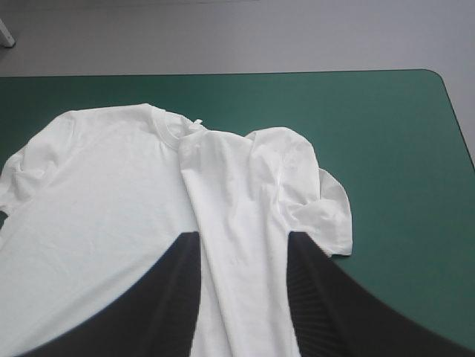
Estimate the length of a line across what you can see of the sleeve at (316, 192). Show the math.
Actual size ≈ 10.3 cm
Edges: (278, 194), (345, 192)
Apparent size = sqrt((345 - 278)^2 + (194 - 192)^2) = 67 px
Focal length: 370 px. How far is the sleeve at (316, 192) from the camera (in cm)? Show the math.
Distance = focal length * actual size / apparent size = 370 * 10.3 / 67 = 56.9 cm
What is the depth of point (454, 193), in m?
0.560
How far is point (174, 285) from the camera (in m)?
0.086
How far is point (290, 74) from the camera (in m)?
0.760
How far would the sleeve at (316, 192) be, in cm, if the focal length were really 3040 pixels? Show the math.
Distance = focal length * actual size / apparent size = 3040 * 10.3 / 67 = 467.3 cm
